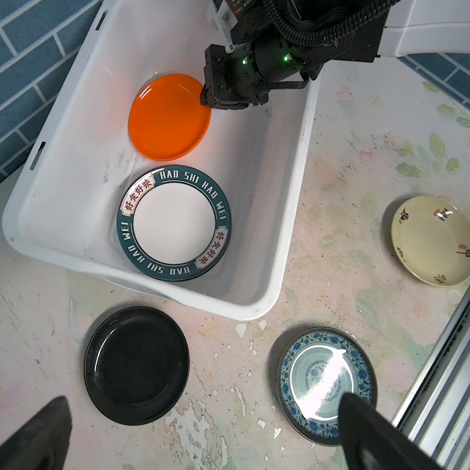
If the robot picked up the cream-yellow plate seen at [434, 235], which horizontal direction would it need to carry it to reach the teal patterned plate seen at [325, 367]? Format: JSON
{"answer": "left"}

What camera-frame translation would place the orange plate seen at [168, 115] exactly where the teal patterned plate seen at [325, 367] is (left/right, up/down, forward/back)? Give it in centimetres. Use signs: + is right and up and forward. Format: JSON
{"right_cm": 24.7, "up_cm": -38.2, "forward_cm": -5.1}

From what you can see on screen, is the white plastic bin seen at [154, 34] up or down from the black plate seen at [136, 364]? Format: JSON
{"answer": "up"}

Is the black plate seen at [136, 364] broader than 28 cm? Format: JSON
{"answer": false}

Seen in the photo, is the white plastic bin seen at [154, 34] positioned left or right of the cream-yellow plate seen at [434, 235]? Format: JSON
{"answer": "left"}

